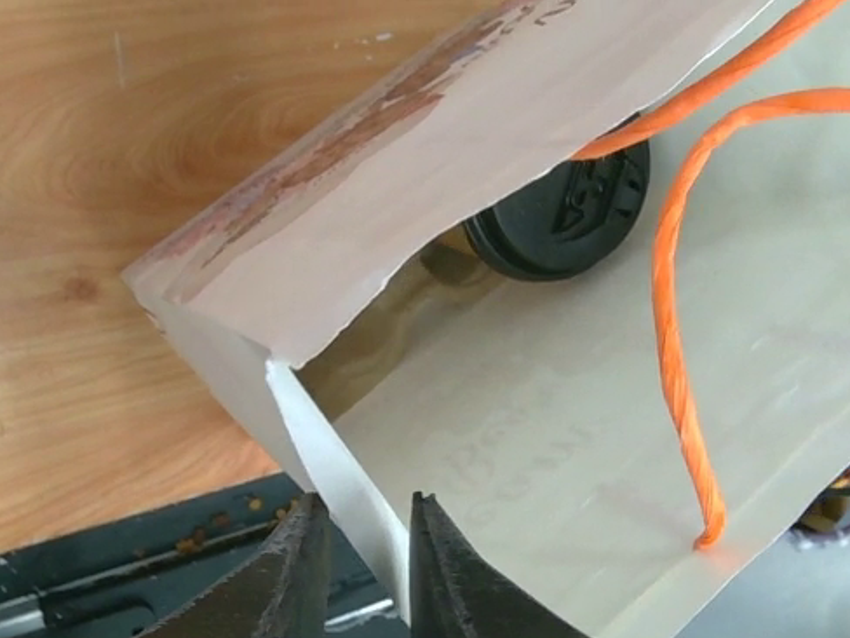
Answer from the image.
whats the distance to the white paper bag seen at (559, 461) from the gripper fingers I'd put it at 10.5 centimeters.
